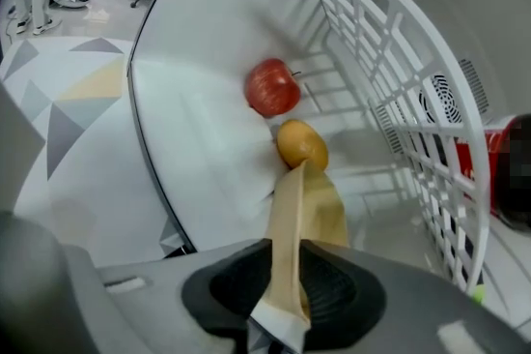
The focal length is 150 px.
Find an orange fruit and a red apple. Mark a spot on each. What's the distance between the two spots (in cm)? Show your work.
Orange fruit: at (303, 144), depth: about 19.9 cm
Red apple: at (271, 86), depth: about 17.9 cm
Offset in the image plane: about 8.7 cm
Depth offset = 19.9 - 17.9 = 2.0 cm
Distance = sqrt(offset in the image plane^2 + depth offset^2) = sqrt(8.7^2 + 2.0^2) = 8.9 cm
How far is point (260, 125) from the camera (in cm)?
20.3
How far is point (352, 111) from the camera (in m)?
0.21
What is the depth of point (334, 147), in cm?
23.1
